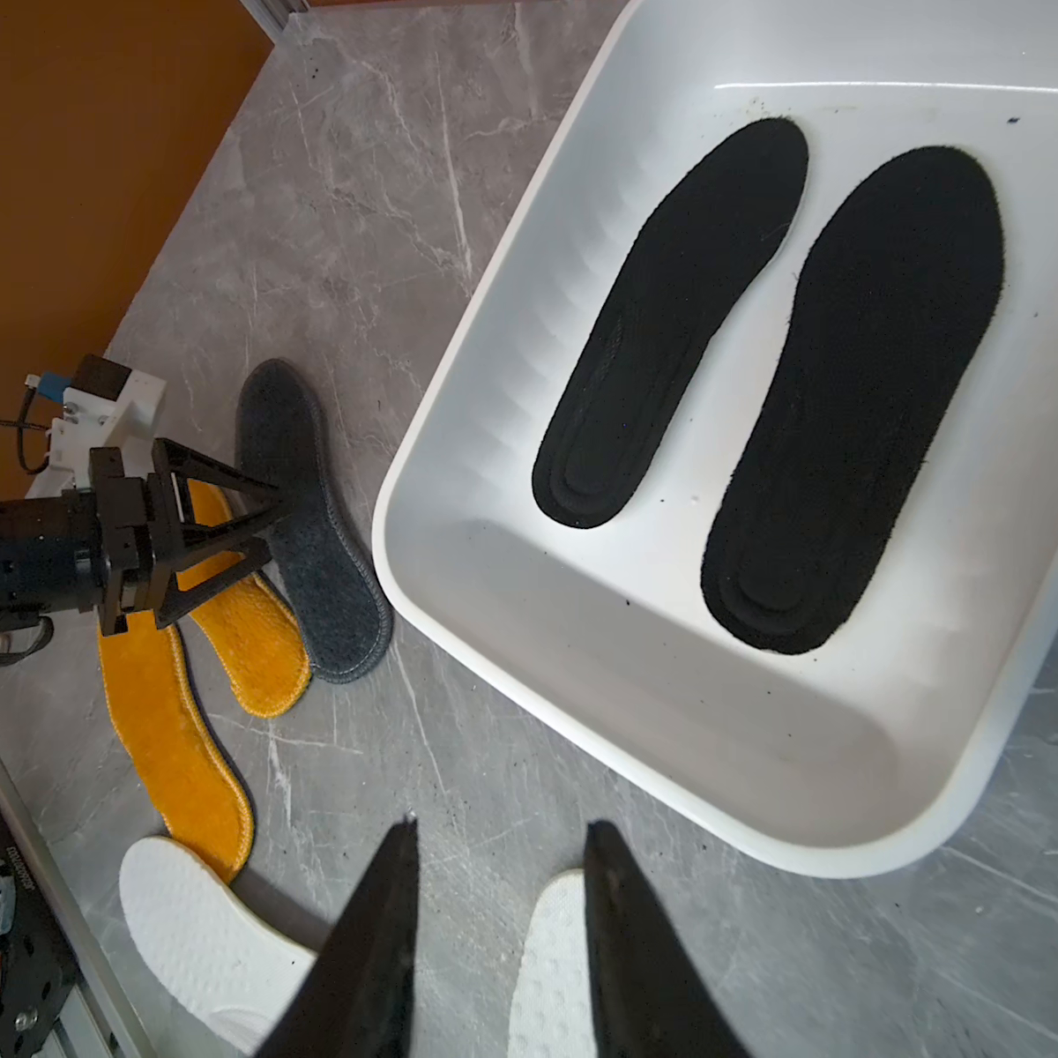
Q: Tell me how long the black insole near (715,229) is, end to end. Answer in centimetres. Tell me briefly.
A: 23.8 centimetres or so.
